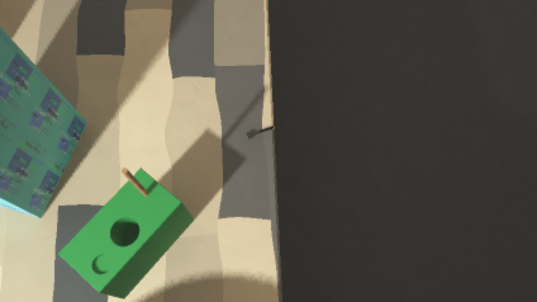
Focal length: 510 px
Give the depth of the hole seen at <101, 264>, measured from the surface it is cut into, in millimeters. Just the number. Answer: 3
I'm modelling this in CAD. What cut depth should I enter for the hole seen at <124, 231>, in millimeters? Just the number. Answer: 30
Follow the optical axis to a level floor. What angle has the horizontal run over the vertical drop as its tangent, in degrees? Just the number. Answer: 20
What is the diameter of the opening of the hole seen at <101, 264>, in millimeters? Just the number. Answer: 15
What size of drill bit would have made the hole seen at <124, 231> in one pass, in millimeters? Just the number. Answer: 23
